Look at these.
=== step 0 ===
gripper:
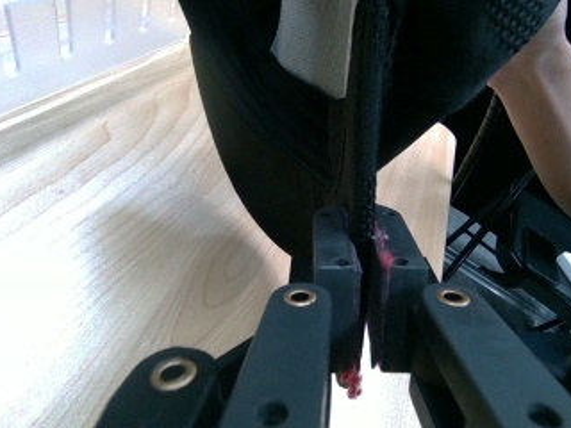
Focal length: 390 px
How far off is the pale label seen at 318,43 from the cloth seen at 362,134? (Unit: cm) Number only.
3.0

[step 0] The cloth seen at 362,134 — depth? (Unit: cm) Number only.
8.2

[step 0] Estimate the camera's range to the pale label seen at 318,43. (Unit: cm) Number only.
9.6

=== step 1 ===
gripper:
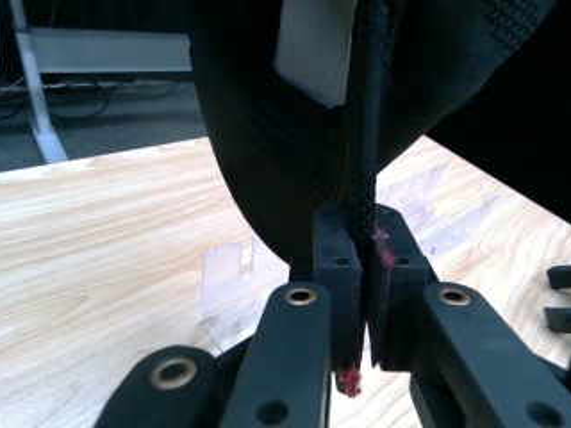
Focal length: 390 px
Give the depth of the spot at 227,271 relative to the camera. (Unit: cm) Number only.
26.7

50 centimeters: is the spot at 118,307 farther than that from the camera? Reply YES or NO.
NO.

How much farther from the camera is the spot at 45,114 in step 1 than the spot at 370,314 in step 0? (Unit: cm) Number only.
136.8

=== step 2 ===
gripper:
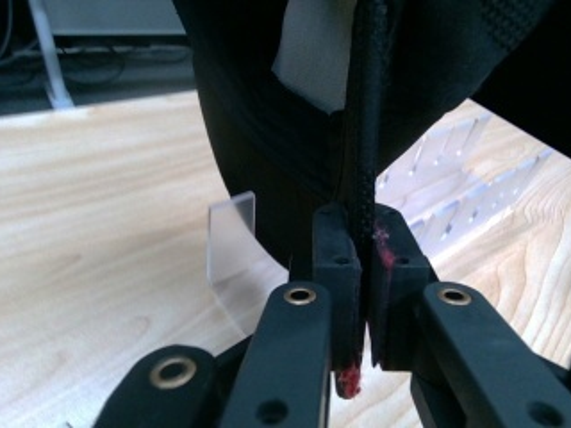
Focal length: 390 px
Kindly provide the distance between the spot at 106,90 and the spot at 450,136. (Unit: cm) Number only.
163.5

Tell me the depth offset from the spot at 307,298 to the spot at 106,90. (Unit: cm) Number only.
156.7

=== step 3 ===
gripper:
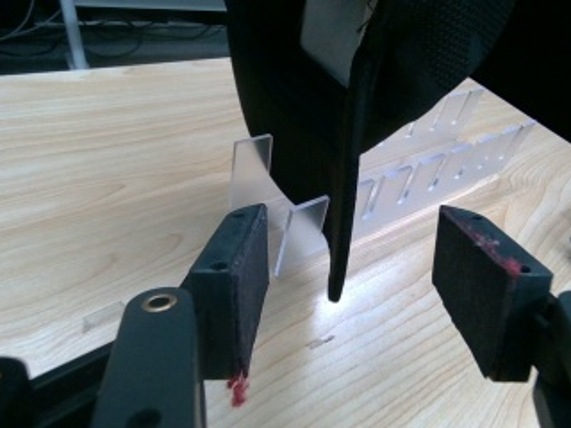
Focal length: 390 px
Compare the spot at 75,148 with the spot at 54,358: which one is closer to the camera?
spot at 54,358

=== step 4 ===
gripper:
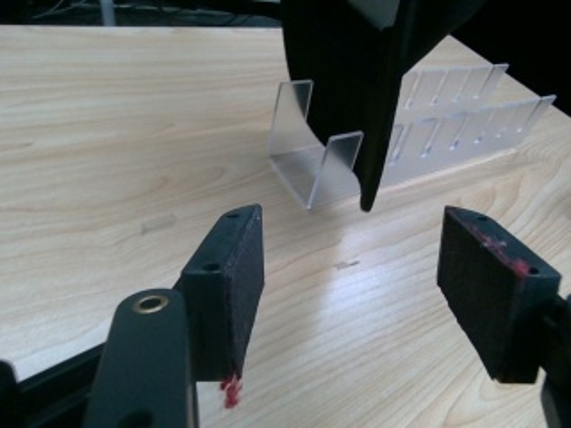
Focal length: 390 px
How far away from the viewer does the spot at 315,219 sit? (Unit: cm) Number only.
28.6

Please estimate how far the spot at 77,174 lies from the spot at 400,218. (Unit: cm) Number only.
23.8

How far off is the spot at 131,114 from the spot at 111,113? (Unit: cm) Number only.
1.5

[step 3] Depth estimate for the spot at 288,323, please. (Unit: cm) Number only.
24.3

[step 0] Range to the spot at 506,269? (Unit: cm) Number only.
75.1

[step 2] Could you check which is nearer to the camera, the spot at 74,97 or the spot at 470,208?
spot at 470,208

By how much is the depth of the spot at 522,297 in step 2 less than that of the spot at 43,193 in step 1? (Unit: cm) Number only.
8.5

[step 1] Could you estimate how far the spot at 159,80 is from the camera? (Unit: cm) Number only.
208.6

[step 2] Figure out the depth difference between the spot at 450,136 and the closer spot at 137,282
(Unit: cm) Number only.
8.3

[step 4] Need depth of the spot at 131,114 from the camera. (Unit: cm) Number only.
32.8

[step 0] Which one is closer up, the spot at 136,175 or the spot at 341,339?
spot at 341,339

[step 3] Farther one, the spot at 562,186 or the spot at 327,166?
spot at 562,186

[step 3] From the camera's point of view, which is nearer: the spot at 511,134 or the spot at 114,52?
spot at 511,134

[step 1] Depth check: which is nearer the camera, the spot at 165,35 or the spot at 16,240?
spot at 16,240

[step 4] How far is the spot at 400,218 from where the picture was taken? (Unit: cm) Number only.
30.6

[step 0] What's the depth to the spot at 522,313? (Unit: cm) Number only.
115.9

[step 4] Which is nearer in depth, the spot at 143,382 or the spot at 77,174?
spot at 143,382

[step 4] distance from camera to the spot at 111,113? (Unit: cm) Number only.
32.6

